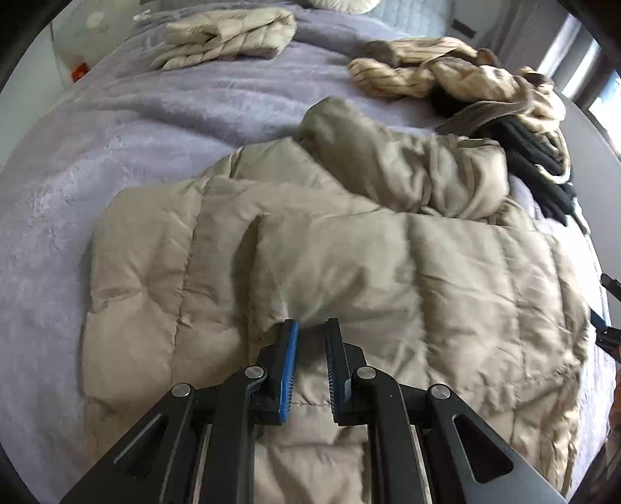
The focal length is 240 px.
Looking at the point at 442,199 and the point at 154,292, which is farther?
the point at 442,199

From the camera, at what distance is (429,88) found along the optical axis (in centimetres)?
34.9

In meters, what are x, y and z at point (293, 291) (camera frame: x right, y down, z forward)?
(-0.010, 0.022, 0.129)

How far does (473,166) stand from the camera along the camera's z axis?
188mm

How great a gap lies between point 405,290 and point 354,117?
0.157 m

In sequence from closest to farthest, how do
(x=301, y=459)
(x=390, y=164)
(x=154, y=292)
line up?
1. (x=301, y=459)
2. (x=154, y=292)
3. (x=390, y=164)

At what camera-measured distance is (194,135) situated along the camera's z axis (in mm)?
252

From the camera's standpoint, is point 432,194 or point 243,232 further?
point 432,194

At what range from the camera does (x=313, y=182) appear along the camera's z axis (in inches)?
7.01

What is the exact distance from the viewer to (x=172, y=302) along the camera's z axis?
0.132 metres

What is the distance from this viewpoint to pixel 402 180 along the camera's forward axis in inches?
7.39

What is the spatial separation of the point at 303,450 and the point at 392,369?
76 millimetres

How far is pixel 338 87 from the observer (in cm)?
35.0

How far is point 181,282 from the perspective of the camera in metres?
0.135

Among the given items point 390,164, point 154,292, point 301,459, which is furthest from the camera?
point 390,164

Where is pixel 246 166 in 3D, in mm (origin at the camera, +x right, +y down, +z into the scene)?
(-51, -69, 179)

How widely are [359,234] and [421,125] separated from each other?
31.8cm

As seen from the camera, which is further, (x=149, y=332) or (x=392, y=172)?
(x=392, y=172)

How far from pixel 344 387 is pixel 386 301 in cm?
7.3

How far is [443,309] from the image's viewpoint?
13.0 centimetres

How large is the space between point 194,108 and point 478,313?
390mm

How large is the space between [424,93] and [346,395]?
499 millimetres

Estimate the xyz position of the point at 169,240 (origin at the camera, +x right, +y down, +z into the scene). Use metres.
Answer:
(-0.092, -0.008, 0.138)
